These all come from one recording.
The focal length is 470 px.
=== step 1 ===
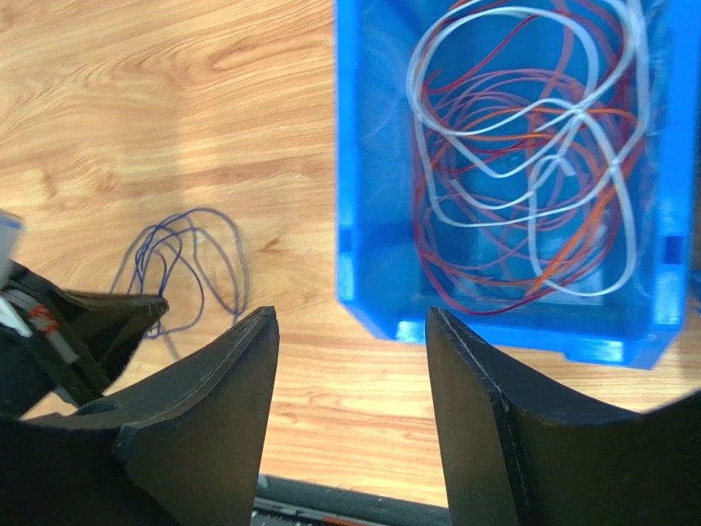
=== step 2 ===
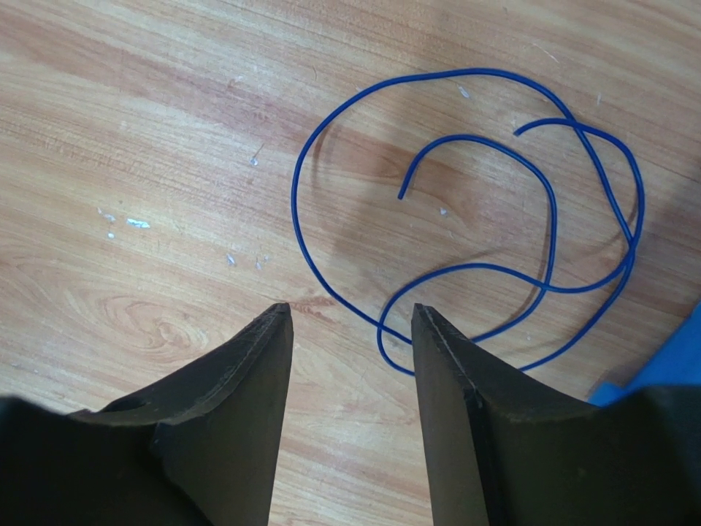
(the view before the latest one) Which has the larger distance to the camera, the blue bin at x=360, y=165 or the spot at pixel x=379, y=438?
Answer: spot at pixel x=379, y=438
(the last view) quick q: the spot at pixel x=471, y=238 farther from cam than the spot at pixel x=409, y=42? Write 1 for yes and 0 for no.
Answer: 1
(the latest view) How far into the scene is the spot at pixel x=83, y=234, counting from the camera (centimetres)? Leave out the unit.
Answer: 18.6
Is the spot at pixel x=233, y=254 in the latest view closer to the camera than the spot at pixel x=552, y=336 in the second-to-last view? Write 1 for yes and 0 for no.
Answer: 1
